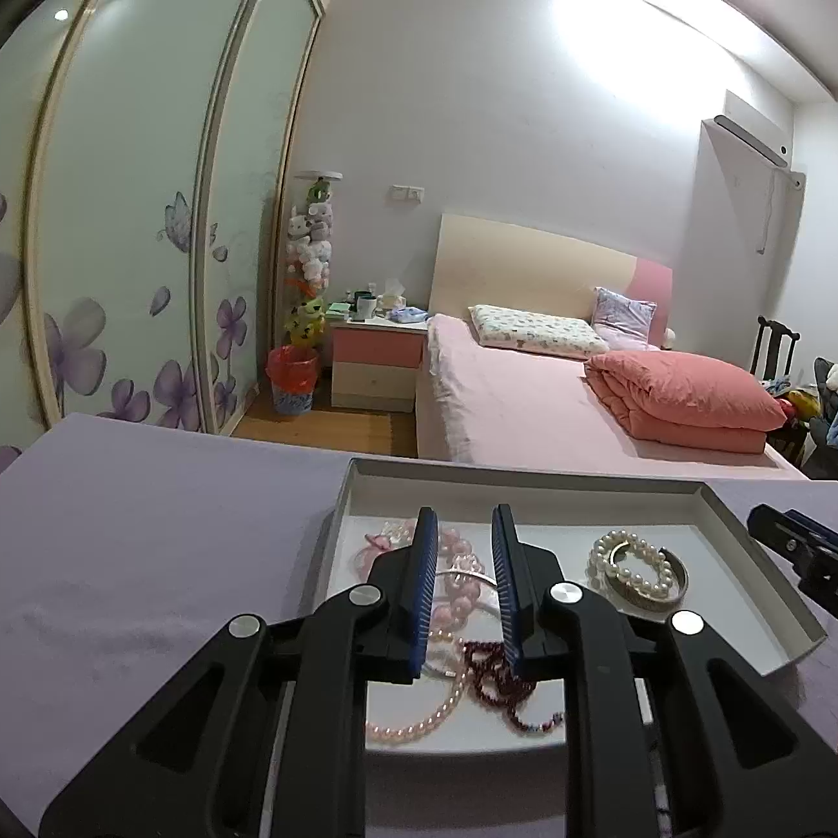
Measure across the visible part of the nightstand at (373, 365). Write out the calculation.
Physical size ≈ 46.6 cm
Endpoints: (370, 409), (378, 317)
Apparent size = √((378 - 370)² + (409 - 317)²) = 92 px
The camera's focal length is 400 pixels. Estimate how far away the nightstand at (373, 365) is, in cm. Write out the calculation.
Depth = focal length · physical size / apparent size = 400 · 46.6 / 92 = 202.6 cm
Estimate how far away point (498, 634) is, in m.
0.206
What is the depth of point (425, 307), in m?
2.143
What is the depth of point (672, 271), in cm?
220.3
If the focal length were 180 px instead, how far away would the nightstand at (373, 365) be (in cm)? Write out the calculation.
Depth = focal length · physical size / apparent size = 180 · 46.6 / 92 = 91.2 cm
